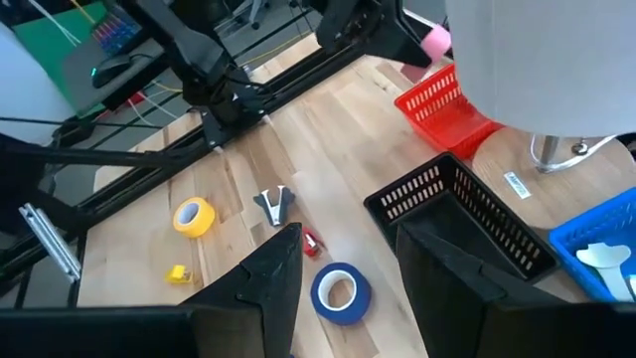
Give the position of the blue tape roll in the camera frame (x right, y down, z forward), in cm. (2.1, 13.6, 32.4)
